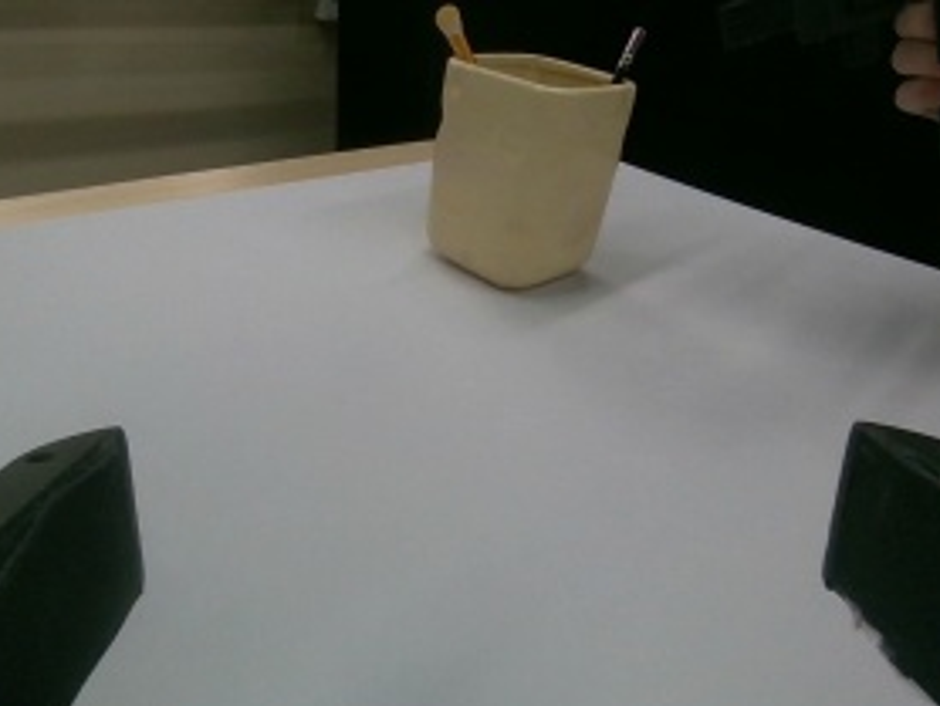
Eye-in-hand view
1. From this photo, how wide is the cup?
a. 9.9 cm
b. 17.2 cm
a
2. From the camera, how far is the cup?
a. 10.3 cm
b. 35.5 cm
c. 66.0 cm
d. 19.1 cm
b
